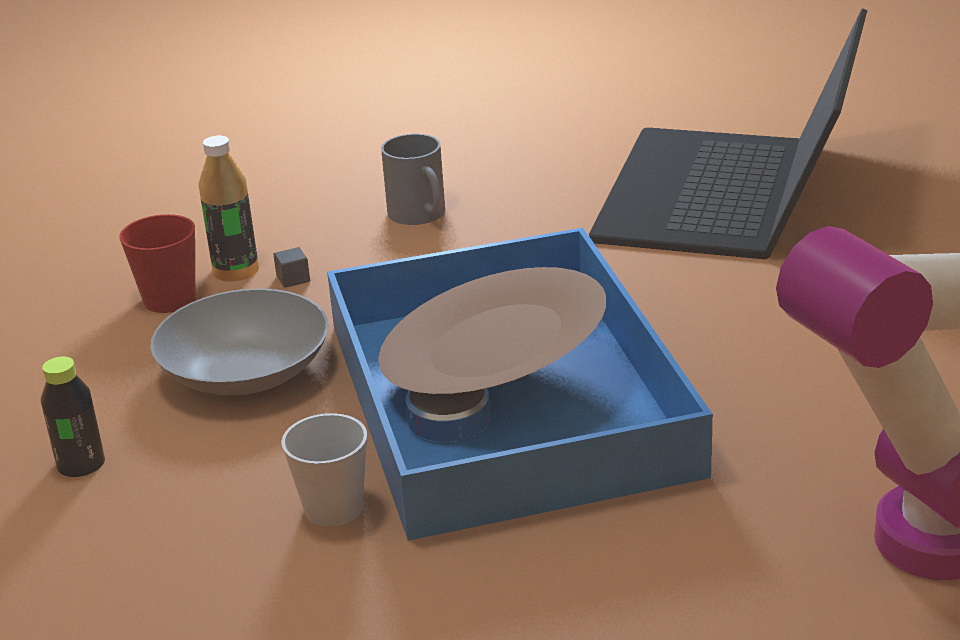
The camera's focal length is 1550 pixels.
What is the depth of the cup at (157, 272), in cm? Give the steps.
True size ≈ 11.7 cm
Endpoints: (156, 215), (158, 312)
Size in pixels = √((158 - 156)² + (312 - 215)²) = 97 px
Distance = focal length · true size / size in pixels = 1550 · 11.7 / 97 = 187.0 cm
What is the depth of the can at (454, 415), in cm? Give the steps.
True size ≈ 8.3 cm
Endpoints: (407, 417), (489, 415)
Size in pixels = √((489 - 407)² + (417 - 415)²) = 82 px
Distance = focal length · true size / size in pixels = 1550 · 8.3 / 82 = 156.9 cm
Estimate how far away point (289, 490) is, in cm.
151.8
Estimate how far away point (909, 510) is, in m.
1.363
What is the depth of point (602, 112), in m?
2.255
